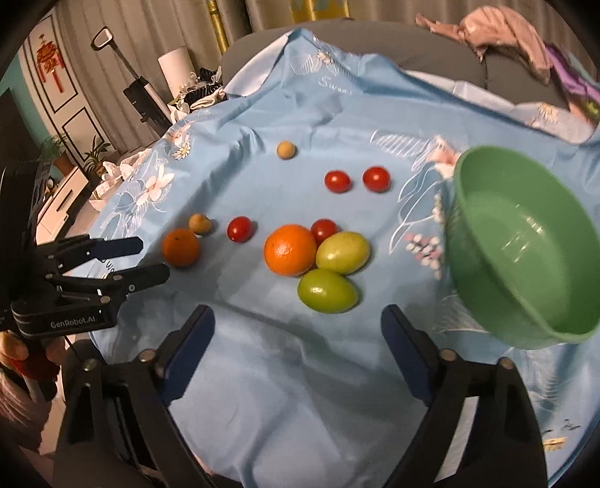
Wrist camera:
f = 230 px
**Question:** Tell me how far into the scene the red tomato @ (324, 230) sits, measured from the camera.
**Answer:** 206 mm

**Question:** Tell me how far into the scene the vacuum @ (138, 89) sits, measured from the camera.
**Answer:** 842 mm

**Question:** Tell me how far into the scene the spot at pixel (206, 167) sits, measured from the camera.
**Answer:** 328 mm

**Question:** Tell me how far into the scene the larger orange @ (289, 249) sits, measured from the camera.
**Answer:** 183 mm

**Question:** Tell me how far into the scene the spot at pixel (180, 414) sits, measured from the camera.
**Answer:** 137 mm

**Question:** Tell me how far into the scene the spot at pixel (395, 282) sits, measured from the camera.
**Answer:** 169 mm

